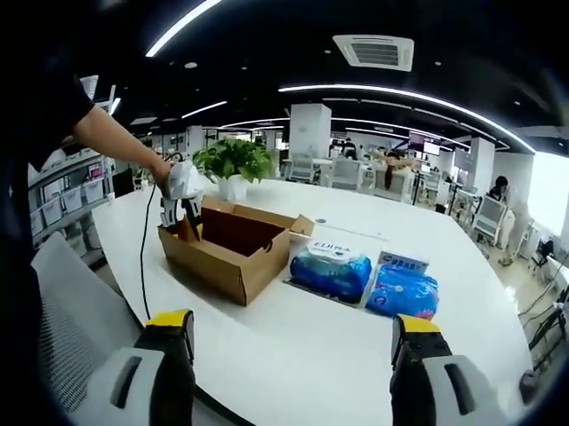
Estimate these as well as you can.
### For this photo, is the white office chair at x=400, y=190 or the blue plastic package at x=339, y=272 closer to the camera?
blue plastic package

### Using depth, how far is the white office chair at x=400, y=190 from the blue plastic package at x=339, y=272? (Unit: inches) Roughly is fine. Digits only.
85

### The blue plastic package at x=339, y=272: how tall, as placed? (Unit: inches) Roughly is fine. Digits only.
3

